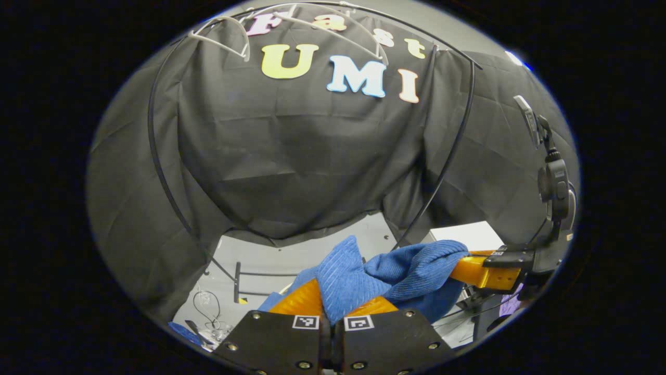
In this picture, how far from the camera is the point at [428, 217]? 1151 mm
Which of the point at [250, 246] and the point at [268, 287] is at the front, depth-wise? the point at [268, 287]
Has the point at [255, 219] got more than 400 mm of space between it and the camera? yes
